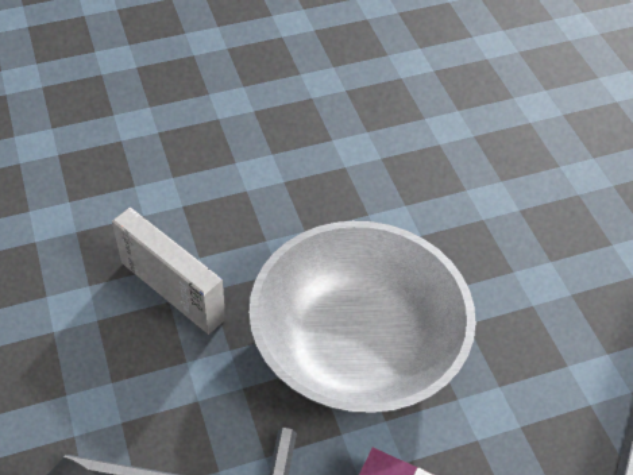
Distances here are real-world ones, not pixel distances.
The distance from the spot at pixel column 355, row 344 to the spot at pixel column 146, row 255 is 9cm.
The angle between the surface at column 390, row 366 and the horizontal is 0°.
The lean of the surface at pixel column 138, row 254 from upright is 0°.
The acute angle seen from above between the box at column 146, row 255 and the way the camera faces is 52°.
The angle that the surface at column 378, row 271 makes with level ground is 45°.
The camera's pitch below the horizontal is 53°.
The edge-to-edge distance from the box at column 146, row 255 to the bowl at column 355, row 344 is 1cm.
